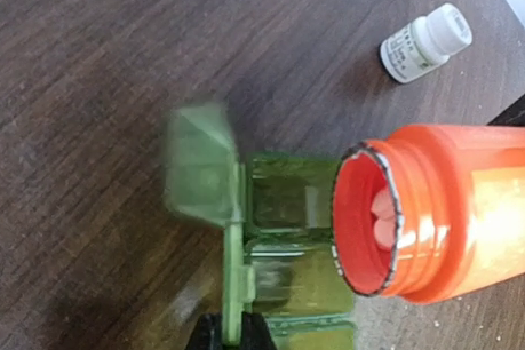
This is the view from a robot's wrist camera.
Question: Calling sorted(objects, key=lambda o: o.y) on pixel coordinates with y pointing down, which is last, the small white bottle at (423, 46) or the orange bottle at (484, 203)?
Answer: The orange bottle

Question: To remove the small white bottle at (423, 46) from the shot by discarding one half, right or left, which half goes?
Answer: Right

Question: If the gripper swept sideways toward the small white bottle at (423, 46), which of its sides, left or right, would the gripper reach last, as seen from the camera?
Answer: Right

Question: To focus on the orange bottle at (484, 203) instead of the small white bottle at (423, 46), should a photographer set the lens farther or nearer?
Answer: Nearer

